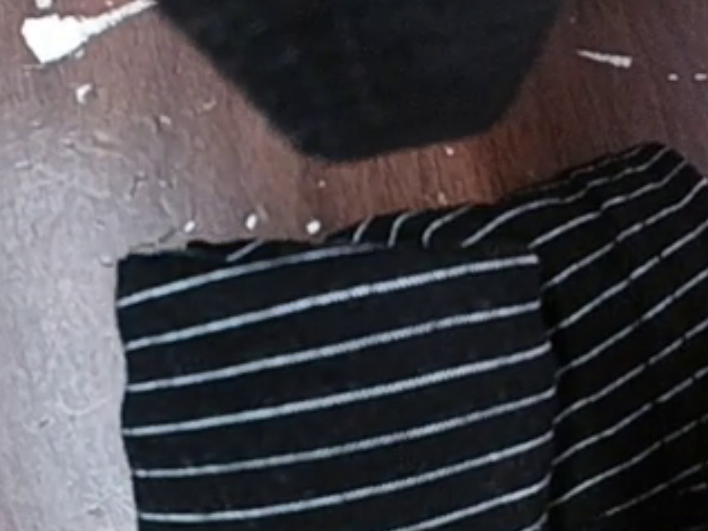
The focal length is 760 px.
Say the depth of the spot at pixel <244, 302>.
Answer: 7.4 cm
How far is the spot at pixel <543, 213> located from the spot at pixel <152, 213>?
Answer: 6.3 cm
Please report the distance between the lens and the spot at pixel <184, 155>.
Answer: 12.5 cm
